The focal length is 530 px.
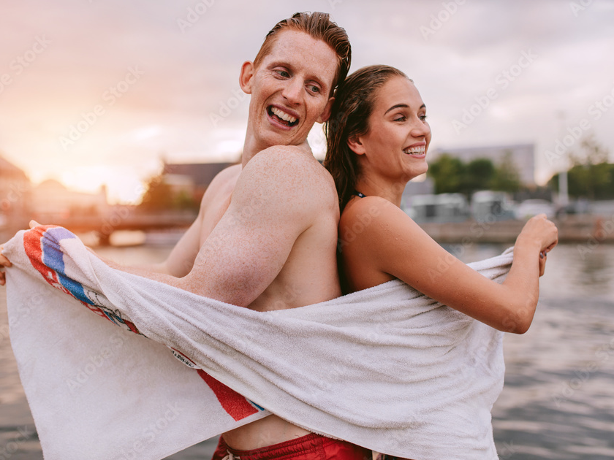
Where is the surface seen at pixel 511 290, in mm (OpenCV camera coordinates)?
(815, 240, 2132)

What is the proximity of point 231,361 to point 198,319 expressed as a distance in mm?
213

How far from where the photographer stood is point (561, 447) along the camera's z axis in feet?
20.4

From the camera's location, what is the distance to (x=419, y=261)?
2.02 meters

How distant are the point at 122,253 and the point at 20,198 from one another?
32.3 metres

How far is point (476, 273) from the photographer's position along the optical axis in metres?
2.04

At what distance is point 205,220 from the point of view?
2588 mm

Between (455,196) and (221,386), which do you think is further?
(455,196)

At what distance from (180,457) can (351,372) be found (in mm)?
5138

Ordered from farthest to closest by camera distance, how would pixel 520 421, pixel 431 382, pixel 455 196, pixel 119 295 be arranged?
pixel 455 196, pixel 520 421, pixel 431 382, pixel 119 295

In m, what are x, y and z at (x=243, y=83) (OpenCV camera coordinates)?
(-0.31, -0.71, 2.55)

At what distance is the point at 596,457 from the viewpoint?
19.6 ft

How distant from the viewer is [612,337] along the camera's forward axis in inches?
424

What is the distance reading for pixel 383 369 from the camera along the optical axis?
202 centimetres

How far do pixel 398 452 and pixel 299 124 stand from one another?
1369 millimetres

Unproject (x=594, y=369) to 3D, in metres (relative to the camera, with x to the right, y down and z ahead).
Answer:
(4.70, 2.28, 8.77)

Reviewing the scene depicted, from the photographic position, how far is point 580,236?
33.7 metres

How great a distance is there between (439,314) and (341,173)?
791mm

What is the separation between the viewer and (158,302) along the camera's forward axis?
5.87 ft

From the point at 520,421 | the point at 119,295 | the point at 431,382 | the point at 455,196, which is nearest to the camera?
the point at 119,295

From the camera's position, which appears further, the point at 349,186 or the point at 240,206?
the point at 349,186

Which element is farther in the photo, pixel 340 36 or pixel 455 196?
pixel 455 196

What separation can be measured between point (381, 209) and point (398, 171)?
314mm
